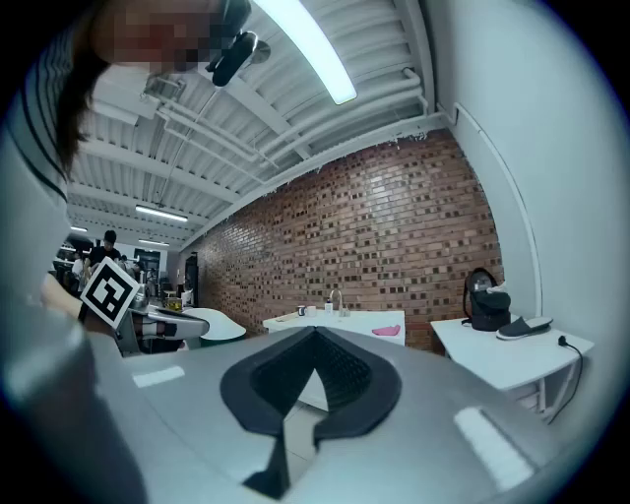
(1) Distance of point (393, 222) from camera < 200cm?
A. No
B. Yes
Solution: B
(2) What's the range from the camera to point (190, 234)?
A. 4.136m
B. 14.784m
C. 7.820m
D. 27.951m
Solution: A
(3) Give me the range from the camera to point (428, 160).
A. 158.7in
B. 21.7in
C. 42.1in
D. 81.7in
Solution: C
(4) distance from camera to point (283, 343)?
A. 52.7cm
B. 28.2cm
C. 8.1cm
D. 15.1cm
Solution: C
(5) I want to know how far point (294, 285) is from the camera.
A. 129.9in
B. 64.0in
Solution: B
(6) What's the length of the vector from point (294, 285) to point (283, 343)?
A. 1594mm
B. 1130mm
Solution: A
